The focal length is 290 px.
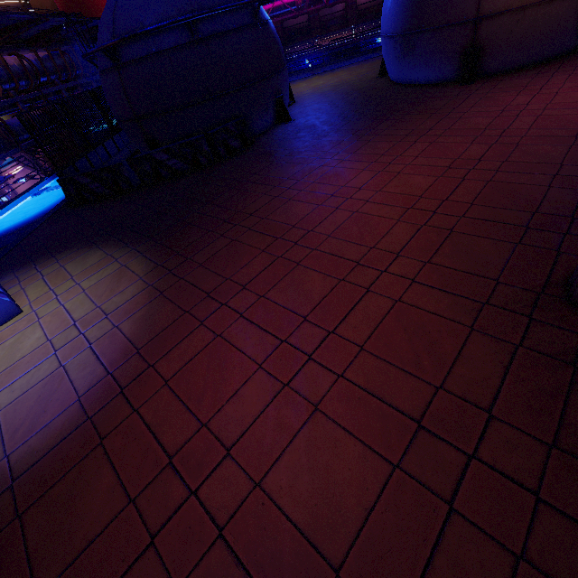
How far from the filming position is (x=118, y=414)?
352 centimetres

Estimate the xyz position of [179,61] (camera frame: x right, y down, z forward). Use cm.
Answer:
(-354, -732, 931)

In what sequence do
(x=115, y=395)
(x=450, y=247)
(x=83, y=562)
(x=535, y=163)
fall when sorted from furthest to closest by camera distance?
(x=535, y=163) → (x=450, y=247) → (x=115, y=395) → (x=83, y=562)

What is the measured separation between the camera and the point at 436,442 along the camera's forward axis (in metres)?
2.56

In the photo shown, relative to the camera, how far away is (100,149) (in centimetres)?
1237

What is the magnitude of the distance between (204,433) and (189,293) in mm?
2512

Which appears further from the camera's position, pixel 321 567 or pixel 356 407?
pixel 356 407

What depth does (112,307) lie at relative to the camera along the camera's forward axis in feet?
17.0

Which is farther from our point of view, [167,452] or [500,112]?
[500,112]

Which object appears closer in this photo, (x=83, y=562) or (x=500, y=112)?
(x=83, y=562)

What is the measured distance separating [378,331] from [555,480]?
187 cm

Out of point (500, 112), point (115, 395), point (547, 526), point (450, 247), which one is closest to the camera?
point (547, 526)

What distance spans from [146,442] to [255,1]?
12.7 metres

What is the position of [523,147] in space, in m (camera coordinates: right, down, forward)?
(4.88, -2.94, 6.02)

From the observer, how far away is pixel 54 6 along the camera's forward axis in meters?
45.6

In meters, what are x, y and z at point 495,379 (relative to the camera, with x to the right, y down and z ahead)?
(2.02, 0.89, 2.83)

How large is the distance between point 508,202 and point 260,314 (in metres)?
4.47

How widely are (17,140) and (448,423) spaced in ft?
81.3

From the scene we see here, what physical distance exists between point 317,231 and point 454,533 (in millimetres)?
4470

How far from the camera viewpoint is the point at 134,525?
262 cm

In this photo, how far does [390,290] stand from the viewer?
398 cm

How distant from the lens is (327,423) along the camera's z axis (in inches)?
114

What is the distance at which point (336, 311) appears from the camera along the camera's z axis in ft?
12.9
